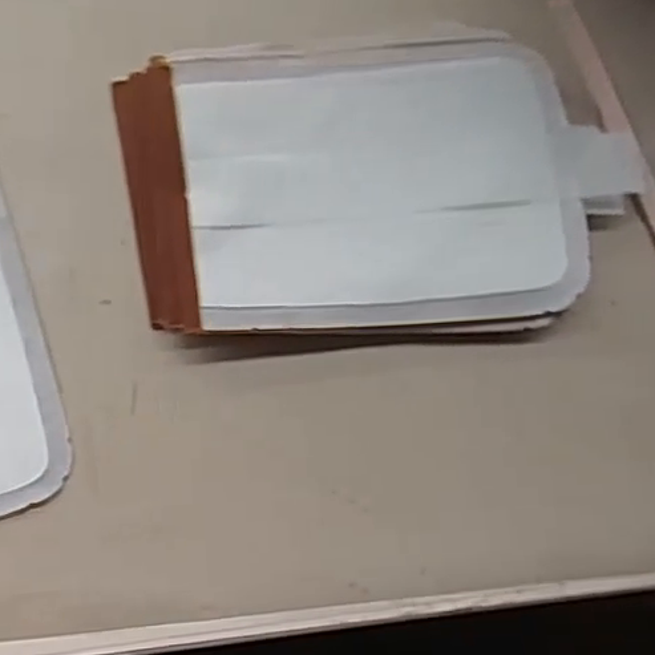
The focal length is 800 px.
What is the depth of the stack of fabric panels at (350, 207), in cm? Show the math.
Edge pixels: (128, 204), (575, 174)
Actual size ≈ 20.7 cm
Size in pixels = √((575 - 128)² + (204 - 174)²) = 448 px
Depth = focal length × actual size / size in pixels = 800 × 20.7 / 448 = 37.0 cm
